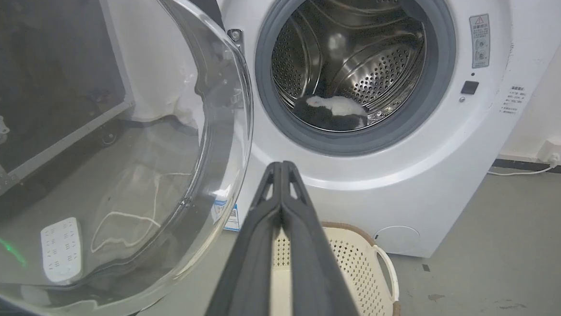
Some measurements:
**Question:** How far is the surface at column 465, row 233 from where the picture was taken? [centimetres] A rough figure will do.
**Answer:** 73 centimetres

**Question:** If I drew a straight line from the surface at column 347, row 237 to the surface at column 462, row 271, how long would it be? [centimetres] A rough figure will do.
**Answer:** 37 centimetres

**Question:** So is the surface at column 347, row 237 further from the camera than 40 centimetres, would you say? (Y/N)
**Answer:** Y

